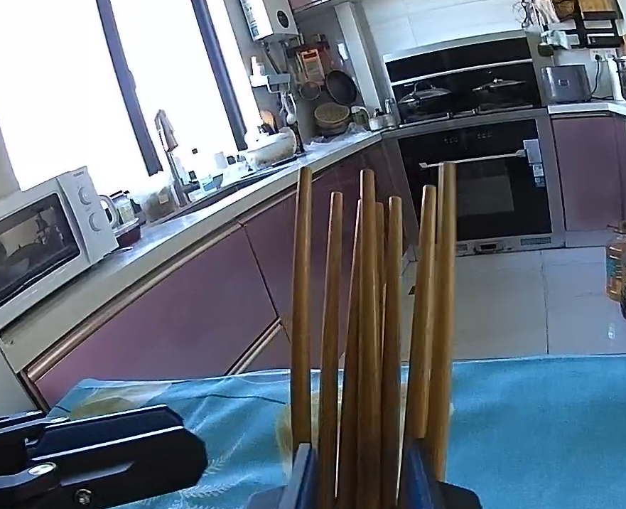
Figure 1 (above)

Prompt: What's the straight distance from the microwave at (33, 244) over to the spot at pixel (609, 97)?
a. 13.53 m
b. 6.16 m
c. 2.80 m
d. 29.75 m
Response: c

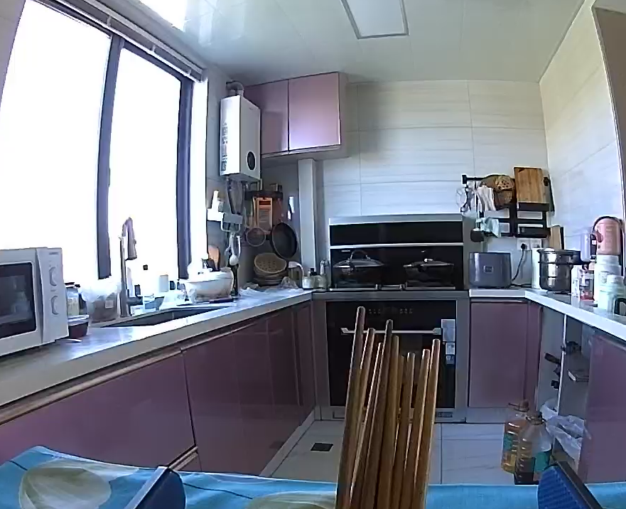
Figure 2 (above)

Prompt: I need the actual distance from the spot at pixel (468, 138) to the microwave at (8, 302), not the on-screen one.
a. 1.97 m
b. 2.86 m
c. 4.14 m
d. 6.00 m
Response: b

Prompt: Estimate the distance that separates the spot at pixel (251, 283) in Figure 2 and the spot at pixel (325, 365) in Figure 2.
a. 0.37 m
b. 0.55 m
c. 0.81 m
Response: c

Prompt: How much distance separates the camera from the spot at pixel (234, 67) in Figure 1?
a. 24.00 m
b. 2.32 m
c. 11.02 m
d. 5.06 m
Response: b

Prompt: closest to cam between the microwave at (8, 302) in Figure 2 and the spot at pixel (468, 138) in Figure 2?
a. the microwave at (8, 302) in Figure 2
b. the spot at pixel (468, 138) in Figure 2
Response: a

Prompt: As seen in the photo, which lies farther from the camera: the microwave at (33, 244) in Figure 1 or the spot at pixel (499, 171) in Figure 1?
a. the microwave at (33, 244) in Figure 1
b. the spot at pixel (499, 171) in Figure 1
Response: b

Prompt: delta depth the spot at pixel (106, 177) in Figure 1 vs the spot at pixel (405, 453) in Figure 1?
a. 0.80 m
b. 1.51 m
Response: b

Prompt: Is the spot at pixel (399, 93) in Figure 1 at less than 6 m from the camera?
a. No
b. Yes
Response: b

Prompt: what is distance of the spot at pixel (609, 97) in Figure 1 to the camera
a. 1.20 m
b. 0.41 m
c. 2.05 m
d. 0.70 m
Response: c

